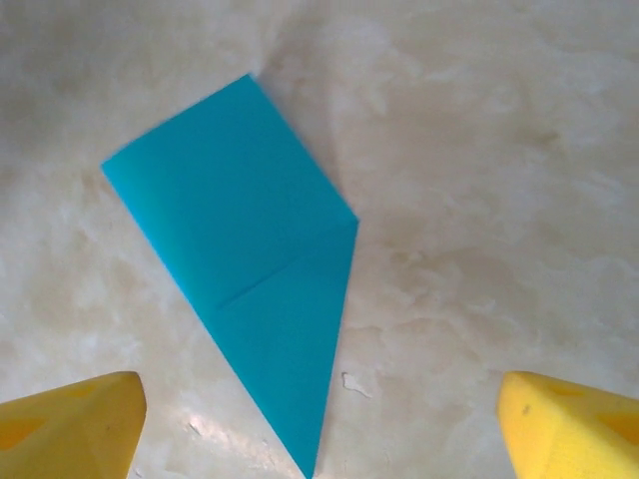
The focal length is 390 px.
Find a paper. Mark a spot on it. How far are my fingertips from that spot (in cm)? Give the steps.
Where the fingertips would meet: pixel (322, 392), depth ≈ 9.3 cm
Paper: pixel (230, 199), depth ≈ 20.7 cm
Forward = object depth - fingertip depth = 20.7 - 9.3 = 11.4 cm
Right of the fingertips ≈ -4.8 cm
Down from the fingertips ≈ -5.9 cm
Straight-line distance = √(forward² + right² + down²) = √(11.4² + (-4.8)² + (-5.9)²) = 13.7 cm
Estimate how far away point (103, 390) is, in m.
0.079
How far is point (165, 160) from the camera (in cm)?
20.7
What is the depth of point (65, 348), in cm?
24.0
